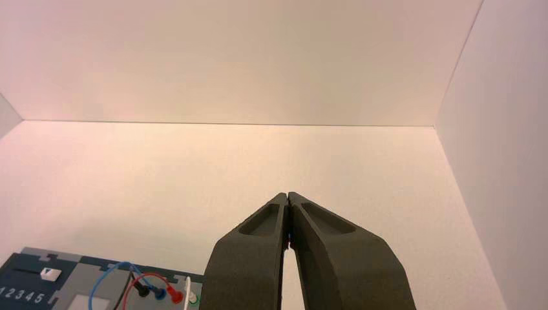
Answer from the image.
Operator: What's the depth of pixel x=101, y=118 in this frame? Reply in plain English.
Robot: The distance between the lens and pixel x=101, y=118 is 751 millimetres.
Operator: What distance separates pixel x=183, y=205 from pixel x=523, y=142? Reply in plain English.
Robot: From pixel x=183, y=205 to pixel x=523, y=142 it is 557 millimetres.
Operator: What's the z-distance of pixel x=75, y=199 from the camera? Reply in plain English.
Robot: The photo places pixel x=75, y=199 at a depth of 570 millimetres.
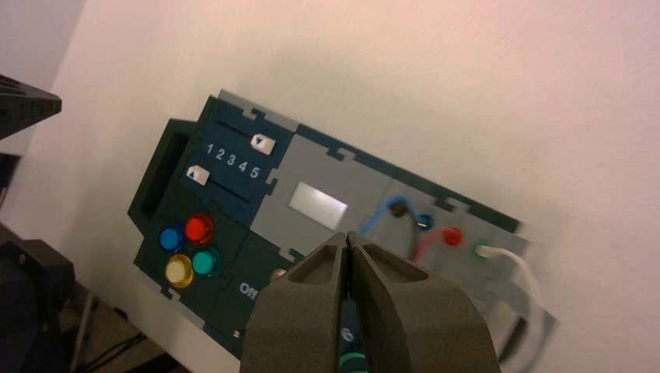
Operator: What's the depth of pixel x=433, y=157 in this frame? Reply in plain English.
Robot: The distance between the lens and pixel x=433, y=157 is 345 millimetres.
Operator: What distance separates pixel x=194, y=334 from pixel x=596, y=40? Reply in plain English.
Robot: From pixel x=194, y=334 to pixel x=596, y=40 it is 542 millimetres.
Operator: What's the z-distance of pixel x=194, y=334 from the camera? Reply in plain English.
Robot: The photo places pixel x=194, y=334 at a depth of 415 millimetres.
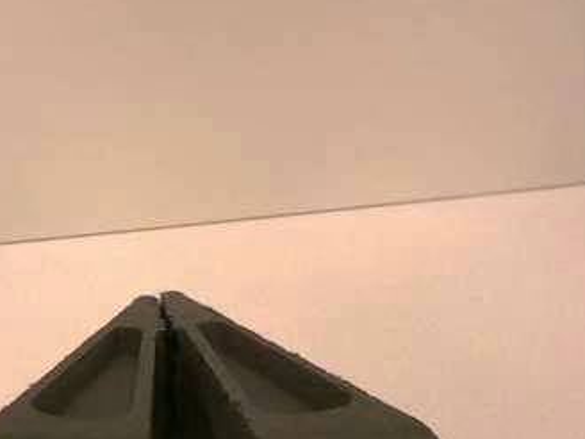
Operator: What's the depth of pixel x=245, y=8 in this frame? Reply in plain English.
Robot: The distance between the lens and pixel x=245, y=8 is 588 millimetres.
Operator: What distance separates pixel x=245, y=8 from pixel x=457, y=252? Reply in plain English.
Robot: From pixel x=245, y=8 to pixel x=457, y=252 it is 298 millimetres.
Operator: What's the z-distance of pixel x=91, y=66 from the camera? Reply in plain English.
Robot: The photo places pixel x=91, y=66 at a depth of 573 millimetres.
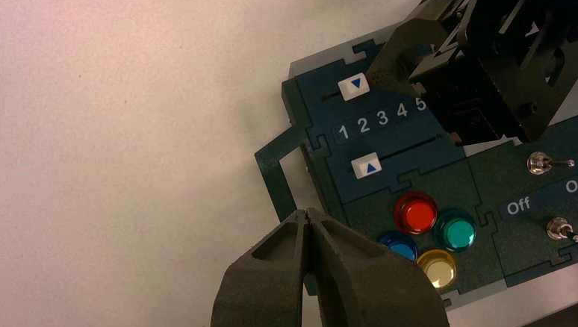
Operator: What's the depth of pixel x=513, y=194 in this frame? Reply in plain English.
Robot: The distance between the lens and pixel x=513, y=194 is 244 millimetres.
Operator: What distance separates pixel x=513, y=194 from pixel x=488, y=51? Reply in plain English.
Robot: From pixel x=513, y=194 to pixel x=488, y=51 it is 189 millimetres.
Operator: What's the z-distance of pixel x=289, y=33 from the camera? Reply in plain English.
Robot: The photo places pixel x=289, y=33 at a depth of 312 millimetres.
